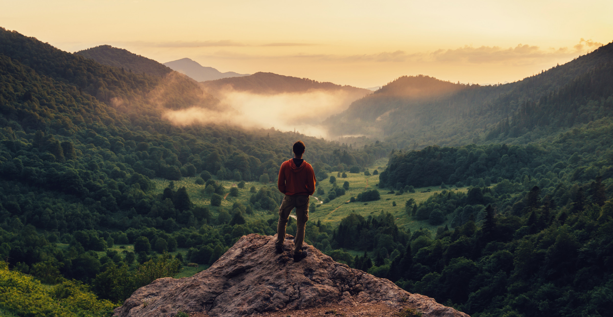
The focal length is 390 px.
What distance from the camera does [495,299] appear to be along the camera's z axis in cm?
6047

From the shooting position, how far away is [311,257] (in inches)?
663

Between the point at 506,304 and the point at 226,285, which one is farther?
the point at 506,304

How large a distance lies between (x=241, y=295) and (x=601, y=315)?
172 feet

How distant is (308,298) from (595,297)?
52.7 meters

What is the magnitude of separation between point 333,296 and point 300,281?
1.39 metres

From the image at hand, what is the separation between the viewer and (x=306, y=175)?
15.7m

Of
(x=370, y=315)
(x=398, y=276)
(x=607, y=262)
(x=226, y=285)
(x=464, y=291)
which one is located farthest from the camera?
(x=398, y=276)

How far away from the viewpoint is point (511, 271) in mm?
64250

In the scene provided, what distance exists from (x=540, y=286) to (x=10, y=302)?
64.4 metres

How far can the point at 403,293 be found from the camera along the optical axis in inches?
616

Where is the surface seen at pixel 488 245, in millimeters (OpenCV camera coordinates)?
(35500, 16943, 76812)

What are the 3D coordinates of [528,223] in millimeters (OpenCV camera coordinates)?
(44588, 13061, 79188)

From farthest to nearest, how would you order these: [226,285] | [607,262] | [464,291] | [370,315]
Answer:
1. [464,291]
2. [607,262]
3. [226,285]
4. [370,315]

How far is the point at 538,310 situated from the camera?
178 feet

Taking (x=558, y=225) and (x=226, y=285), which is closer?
(x=226, y=285)

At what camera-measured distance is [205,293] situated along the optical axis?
53.2 ft

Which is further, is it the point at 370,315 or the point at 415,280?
the point at 415,280

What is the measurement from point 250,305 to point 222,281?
291 centimetres

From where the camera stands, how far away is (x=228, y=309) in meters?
15.0

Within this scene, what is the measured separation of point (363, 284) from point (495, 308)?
5143cm

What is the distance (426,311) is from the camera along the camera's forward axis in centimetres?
1406

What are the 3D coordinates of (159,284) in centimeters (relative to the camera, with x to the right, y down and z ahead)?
(-786, 676, 2116)
